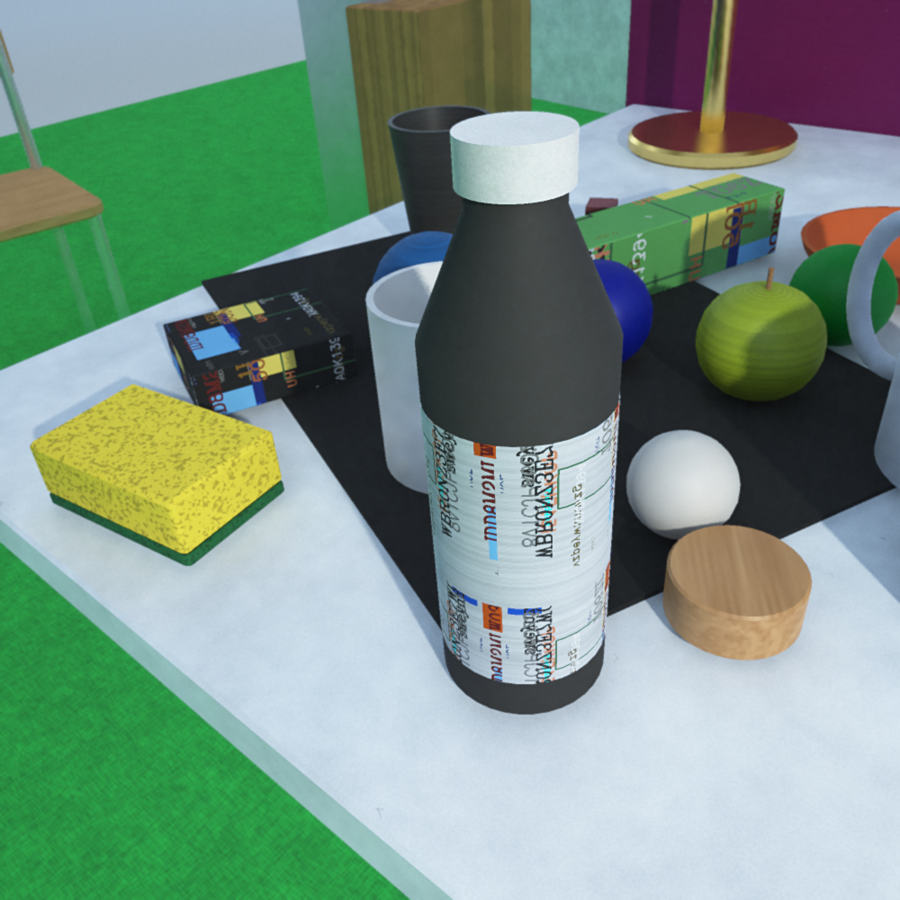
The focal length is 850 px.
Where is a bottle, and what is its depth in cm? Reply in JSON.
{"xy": [520, 421], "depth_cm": 21.3}
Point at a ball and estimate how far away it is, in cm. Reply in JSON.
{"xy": [682, 483], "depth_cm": 31.5}
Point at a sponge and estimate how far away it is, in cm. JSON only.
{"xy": [160, 472], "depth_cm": 34.9}
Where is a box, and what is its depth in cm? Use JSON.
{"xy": [260, 351], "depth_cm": 44.0}
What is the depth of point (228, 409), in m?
0.441
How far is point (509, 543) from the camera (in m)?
0.236
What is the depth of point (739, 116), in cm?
81.0
